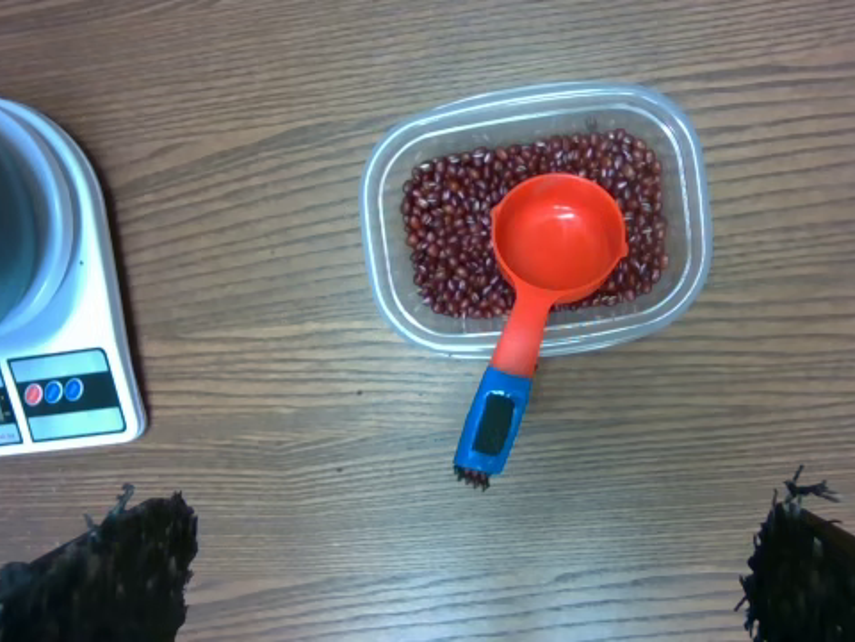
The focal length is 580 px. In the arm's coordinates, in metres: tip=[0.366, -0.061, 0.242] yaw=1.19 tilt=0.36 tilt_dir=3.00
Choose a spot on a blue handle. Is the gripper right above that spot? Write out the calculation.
Blue handle: at (496, 412)
Spot straight below the gripper: (517, 367)
Gap right in the image ~ -0.008 m
Gap up in the image ~ -0.020 m
Image right, in the arm's axes = (cos(yaw), sin(yaw)) = (cos(1.19), sin(1.19)) = (0.372, 0.928)
Image up, in the arm's axes = (-sin(yaw), cos(yaw)) = (-0.928, 0.372)
Move = gap right * image right + gap up * image up = -0.008 * (0.372, 0.928) + (-0.020) * (-0.928, 0.372) = (0.016, -0.015) m
New position = tip + move = (0.366, -0.061) + (0.016, -0.015) = (0.382, -0.076) m
Length of the move = sqrt(0.016**2 + (-0.015)**2) = 0.022 m
Lined up (within 0.02 m)? 0.022 >= 0.02, so no
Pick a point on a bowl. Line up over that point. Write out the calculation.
Bowl: at (512, 116)
Spot straight below the gripper: (517, 367)
Gap right in the image ~ -0.004 m
Gap up in the image ~ 0.116 m
Image right, in the arm's axes = (cos(yaw), sin(yaw)) = (cos(1.19), sin(1.19)) = (0.372, 0.928)
Image up, in the arm's axes = (-sin(yaw), cos(yaw)) = (-0.928, 0.372)
Move = gap right * image right + gap up * image up = -0.004 * (0.372, 0.928) + 0.116 * (-0.928, 0.372) = (-0.109, 0.039) m
New position = tip + move = (0.366, -0.061) + (-0.109, 0.039) = (0.257, -0.022) m
Length of the move = sqrt((-0.109)**2 + 0.039**2) = 0.116 m
Lined up to begin with (within 0.02 m)? 0.116 >= 0.02, so no
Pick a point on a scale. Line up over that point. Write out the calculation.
Scale: at (32, 393)
Spot straight below the gripper: (517, 367)
Gap right in the image ~ -0.307 m
Gap up in the image ~ -0.035 m
Image right, in the arm's axes = (cos(yaw), sin(yaw)) = (cos(1.19), sin(1.19)) = (0.372, 0.928)
Image up, in the arm's axes = (-sin(yaw), cos(yaw)) = (-0.928, 0.372)
Move = gap right * image right + gap up * image up = -0.307 * (0.372, 0.928) + (-0.035) * (-0.928, 0.372) = (-0.082, -0.298) m
New position = tip + move = (0.366, -0.061) + (-0.082, -0.298) = (0.284, -0.359) m
Length of the move = sqrt((-0.082)**2 + (-0.298)**2) = 0.309 m
Lined up to begin with (within 0.02 m)? 0.309 >= 0.02, so no
